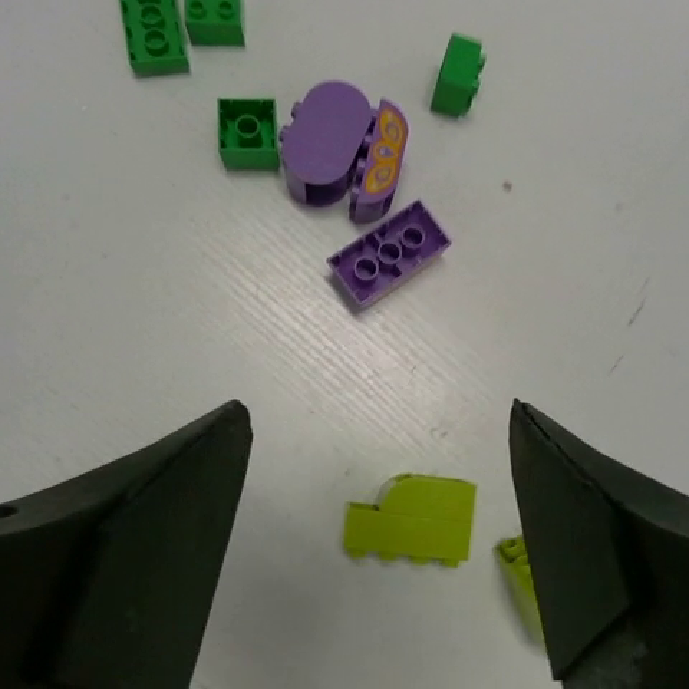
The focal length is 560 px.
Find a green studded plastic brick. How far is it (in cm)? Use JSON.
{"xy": [247, 122], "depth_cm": 31.4}
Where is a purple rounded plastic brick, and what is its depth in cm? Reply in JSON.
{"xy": [320, 147], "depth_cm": 30.3}
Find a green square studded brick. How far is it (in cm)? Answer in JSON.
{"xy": [211, 20], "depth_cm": 31.9}
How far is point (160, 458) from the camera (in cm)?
10.3
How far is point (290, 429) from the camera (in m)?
0.310
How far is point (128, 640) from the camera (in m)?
0.088
